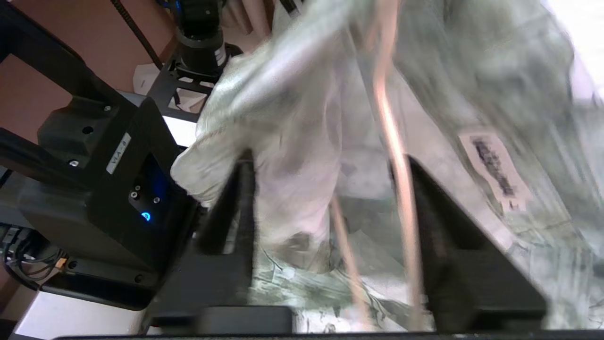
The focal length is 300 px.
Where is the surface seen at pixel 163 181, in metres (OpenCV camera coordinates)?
(-0.183, 0.014, 0.398)

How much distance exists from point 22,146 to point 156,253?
23.3 cm

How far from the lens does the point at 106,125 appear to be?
26.2cm

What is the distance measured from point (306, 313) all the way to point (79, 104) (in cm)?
28.7

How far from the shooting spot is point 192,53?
55.4 centimetres

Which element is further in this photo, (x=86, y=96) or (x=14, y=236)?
(x=14, y=236)

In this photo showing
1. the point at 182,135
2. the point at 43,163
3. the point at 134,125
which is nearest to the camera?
the point at 43,163

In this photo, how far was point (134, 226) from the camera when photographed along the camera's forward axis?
33.0 cm

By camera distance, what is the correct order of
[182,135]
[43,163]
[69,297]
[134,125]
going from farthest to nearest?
1. [182,135]
2. [69,297]
3. [134,125]
4. [43,163]

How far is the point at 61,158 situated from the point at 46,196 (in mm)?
33

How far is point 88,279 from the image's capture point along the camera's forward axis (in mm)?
416

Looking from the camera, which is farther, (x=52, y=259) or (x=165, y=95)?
(x=165, y=95)

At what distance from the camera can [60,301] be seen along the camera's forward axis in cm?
39.4

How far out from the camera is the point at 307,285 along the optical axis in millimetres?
327

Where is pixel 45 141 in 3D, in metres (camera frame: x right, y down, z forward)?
(-0.211, -0.023, 0.247)

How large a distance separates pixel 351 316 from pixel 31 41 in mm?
351

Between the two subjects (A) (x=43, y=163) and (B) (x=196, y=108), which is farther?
(B) (x=196, y=108)

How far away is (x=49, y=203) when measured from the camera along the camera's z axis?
245 mm

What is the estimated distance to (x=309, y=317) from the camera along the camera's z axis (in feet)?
1.011

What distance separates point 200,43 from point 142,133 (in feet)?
0.983

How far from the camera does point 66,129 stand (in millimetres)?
252

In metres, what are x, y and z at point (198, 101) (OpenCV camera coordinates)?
(-0.202, -0.132, 0.583)

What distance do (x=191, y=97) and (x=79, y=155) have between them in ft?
1.206
